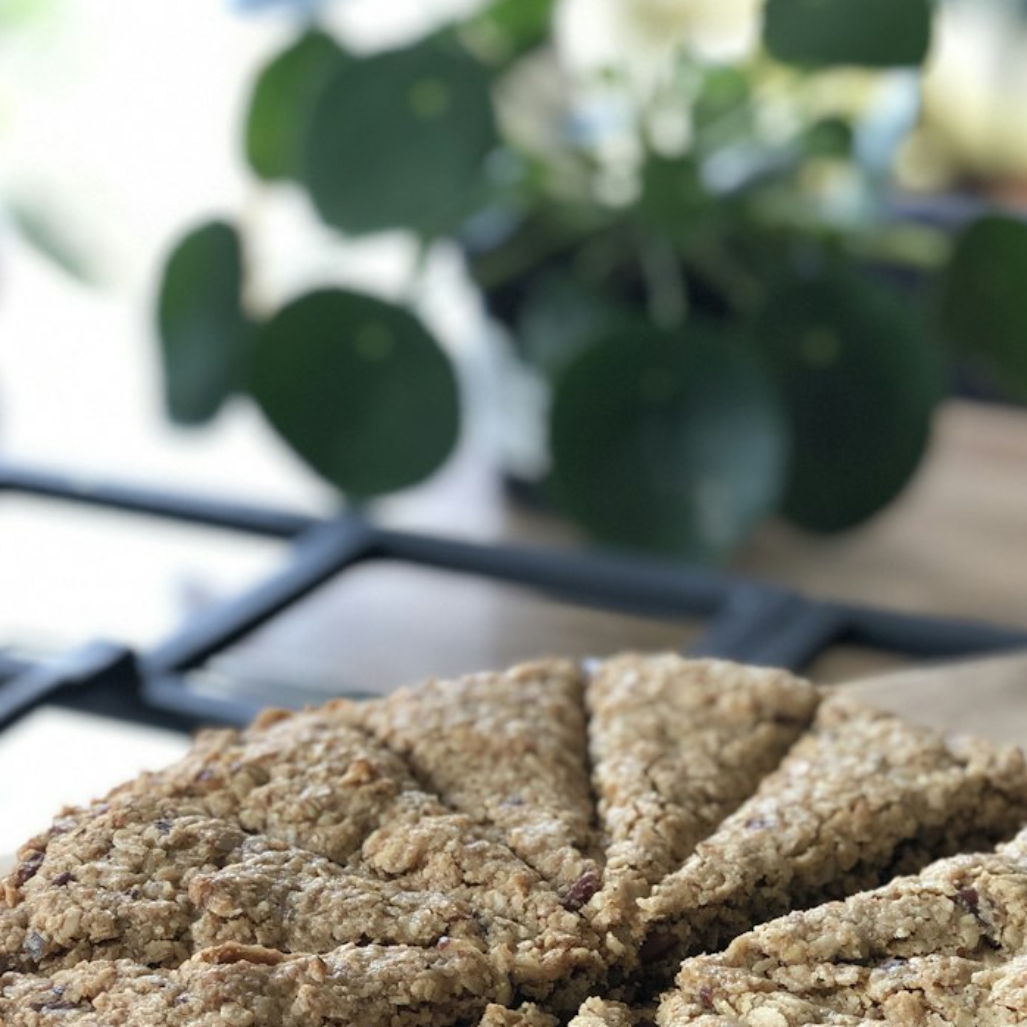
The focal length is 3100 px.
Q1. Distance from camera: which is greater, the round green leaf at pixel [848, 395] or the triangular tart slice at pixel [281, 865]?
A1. The round green leaf.

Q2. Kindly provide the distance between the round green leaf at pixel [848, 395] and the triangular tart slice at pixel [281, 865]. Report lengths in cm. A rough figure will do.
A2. Roughly 34 centimeters.

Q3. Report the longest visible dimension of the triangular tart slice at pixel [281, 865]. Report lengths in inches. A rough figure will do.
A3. Roughly 5 inches.

